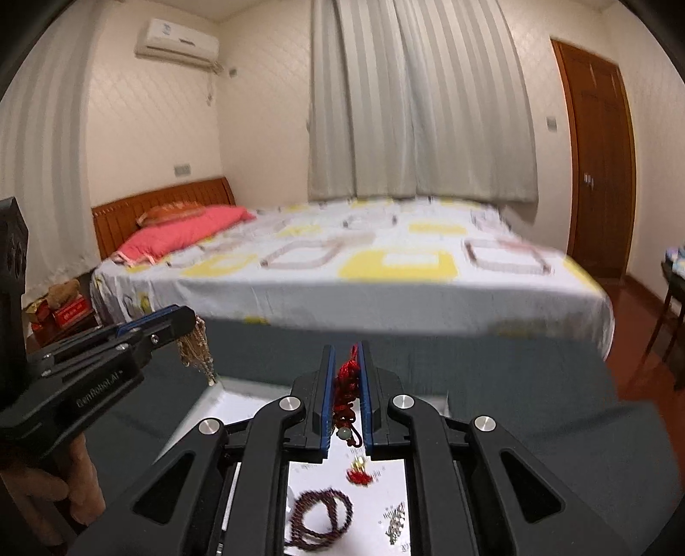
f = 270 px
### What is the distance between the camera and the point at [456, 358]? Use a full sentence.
Measured from the camera, the point at [456, 358] is 39 centimeters away.

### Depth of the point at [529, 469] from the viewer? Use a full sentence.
Measured from the camera, the point at [529, 469] is 4 centimeters away.

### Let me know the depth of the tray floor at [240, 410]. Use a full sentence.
Seen from the camera, the tray floor at [240, 410] lies at a depth of 31 centimeters.

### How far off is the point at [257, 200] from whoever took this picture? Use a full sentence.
Looking through the camera, the point at [257, 200] is about 213 centimeters away.

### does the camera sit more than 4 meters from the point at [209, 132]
No

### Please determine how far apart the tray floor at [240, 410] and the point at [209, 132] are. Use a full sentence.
The tray floor at [240, 410] and the point at [209, 132] sit about 238 centimeters from each other.

